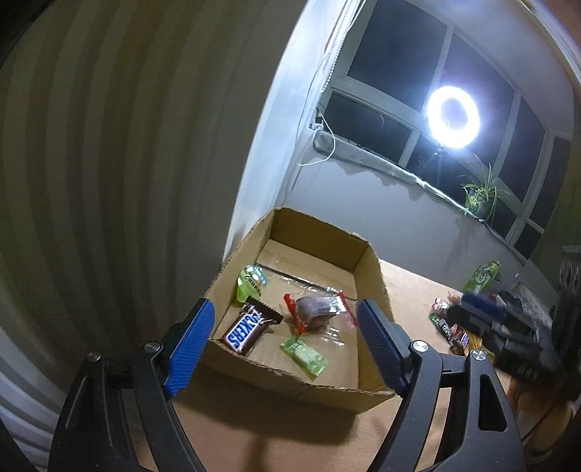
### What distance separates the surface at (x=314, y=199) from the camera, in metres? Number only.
0.829

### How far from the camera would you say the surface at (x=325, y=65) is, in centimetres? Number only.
58.0

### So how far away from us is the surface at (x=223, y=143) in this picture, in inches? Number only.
5.6

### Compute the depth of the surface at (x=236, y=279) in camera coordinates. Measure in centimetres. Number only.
22.9

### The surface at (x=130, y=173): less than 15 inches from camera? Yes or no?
yes

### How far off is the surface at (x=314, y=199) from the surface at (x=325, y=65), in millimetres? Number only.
507

